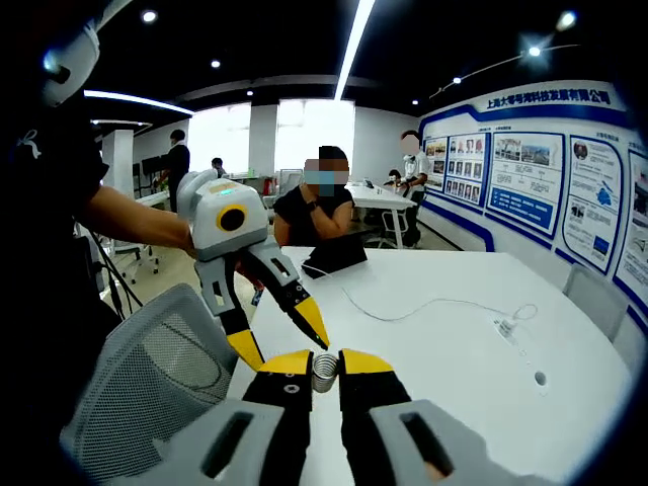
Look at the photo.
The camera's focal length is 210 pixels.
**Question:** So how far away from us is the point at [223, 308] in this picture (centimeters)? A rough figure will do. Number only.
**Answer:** 16

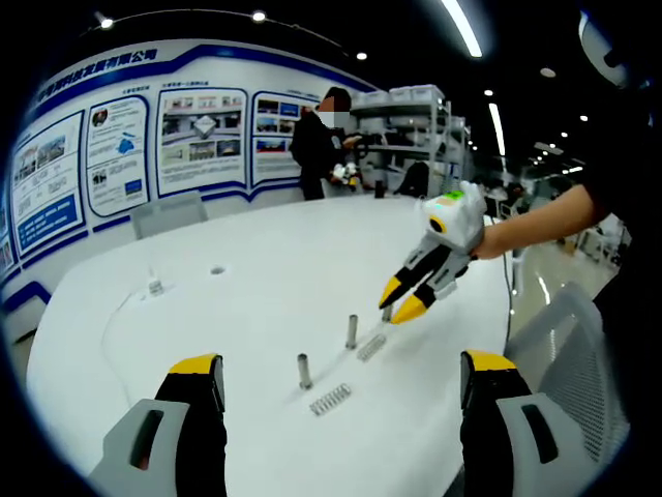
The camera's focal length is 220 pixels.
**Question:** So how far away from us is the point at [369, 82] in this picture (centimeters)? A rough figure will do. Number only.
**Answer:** 286

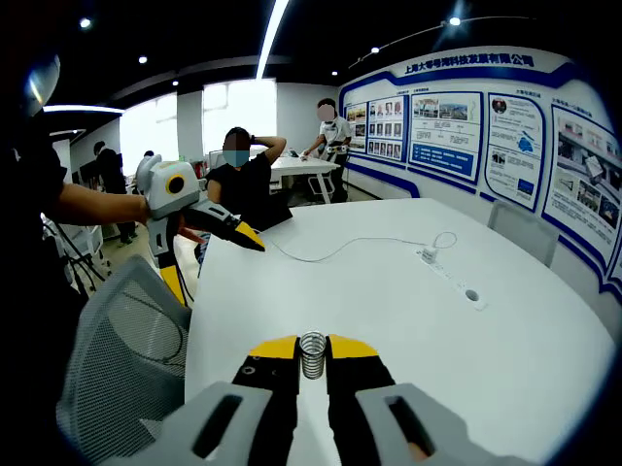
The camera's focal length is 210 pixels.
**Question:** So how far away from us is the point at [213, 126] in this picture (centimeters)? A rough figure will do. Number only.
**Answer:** 357

